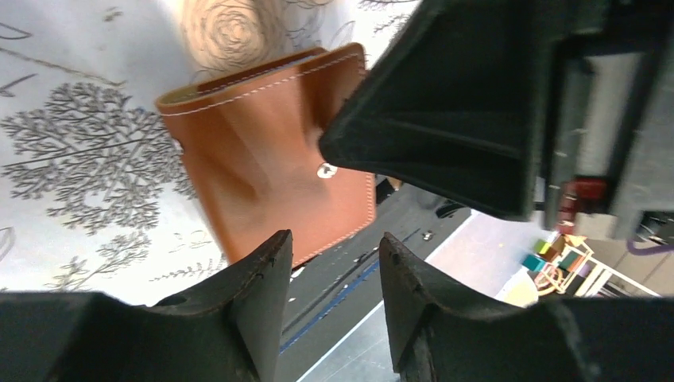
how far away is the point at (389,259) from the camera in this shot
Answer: about 11.9 cm
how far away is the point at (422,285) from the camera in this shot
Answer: about 8.6 cm
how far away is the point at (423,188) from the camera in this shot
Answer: about 11.7 cm
